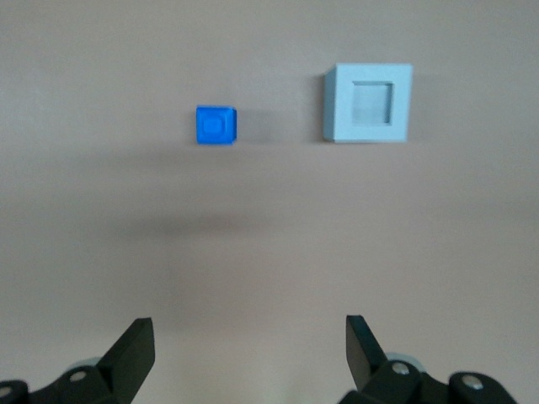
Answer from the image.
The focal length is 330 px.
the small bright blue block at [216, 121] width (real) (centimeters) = 5
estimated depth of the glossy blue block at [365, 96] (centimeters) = 39
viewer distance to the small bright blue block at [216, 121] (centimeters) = 38
